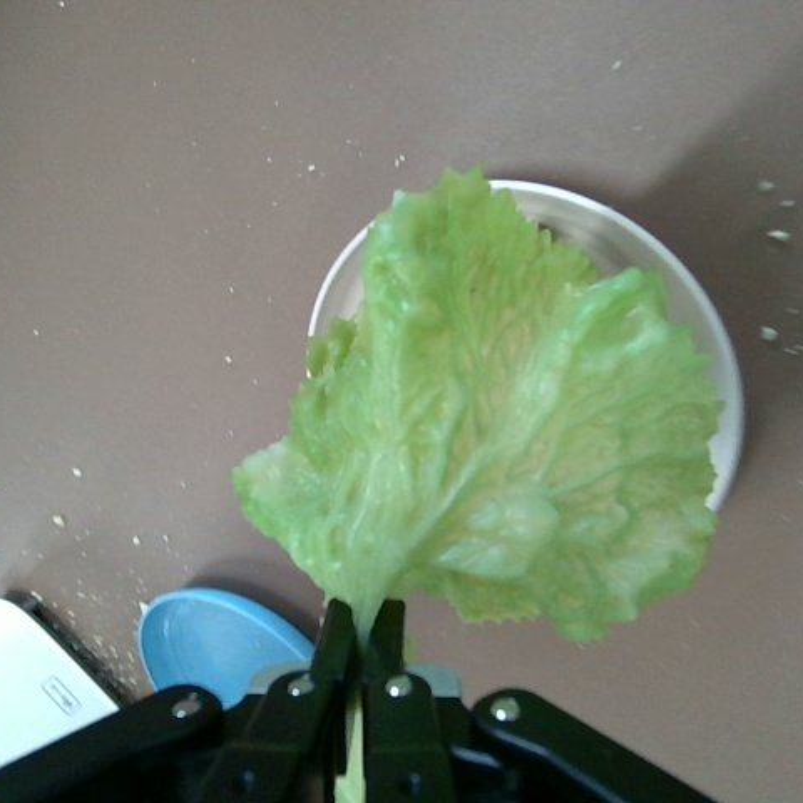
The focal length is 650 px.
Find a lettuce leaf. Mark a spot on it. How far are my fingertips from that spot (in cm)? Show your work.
Where the fingertips would meet: pixel (369, 640), depth ≈ 16.4 cm
Lettuce leaf: pixel (496, 447), depth ≈ 13.8 cm
Forward = object depth - fingertip depth = 13.8 - 16.4 = -2.6 cm
Right of the fingertips ≈ 2.9 cm
Down from the fingertips ≈ -5.1 cm
Total distance = √(forward² + right² + down²) = √((-2.6)² + 2.9² + (-5.1)²) = 6.4 cm
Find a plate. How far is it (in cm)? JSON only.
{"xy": [213, 639], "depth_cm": 49.0}
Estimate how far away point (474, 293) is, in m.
0.136
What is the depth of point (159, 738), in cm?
10.1
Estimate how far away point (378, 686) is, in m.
0.118
